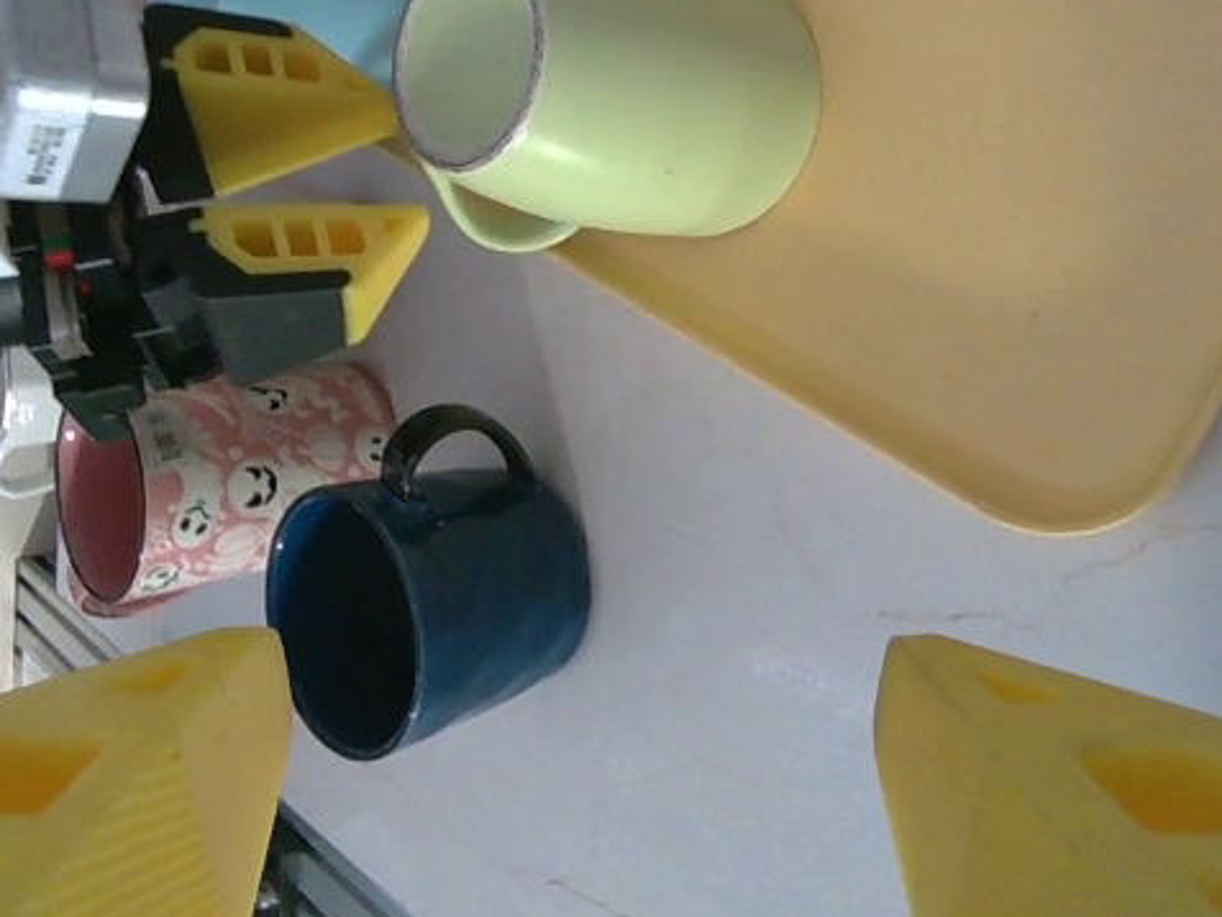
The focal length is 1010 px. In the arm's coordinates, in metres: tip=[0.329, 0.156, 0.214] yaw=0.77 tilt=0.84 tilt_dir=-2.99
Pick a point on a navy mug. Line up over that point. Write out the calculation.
Navy mug: at (429, 592)
Where the gripper would land: (1137, 451)
Error right in the image ≈ -0.178 m
Error up in the image ≈ -0.054 m
Image right, in the arm's axes = (cos(yaw), sin(yaw)) = (cos(0.77), sin(0.77)) = (0.718, 0.696)
Image up, in the arm's axes = (-sin(yaw), cos(yaw)) = (-0.696, 0.718)
Move = error right × image right + error up × image up = -0.178 × (0.718, 0.696) + (-0.054) × (-0.696, 0.718) = (-0.090, -0.163) m
Target = tip + move = (0.329, 0.156) + (-0.090, -0.163) = (0.239, -0.007) m
Length of the move = √((-0.090)² + (-0.163)²) = 0.186 m
Lined up before moving (within 0.02 m)? 0.186 ≥ 0.02, so no
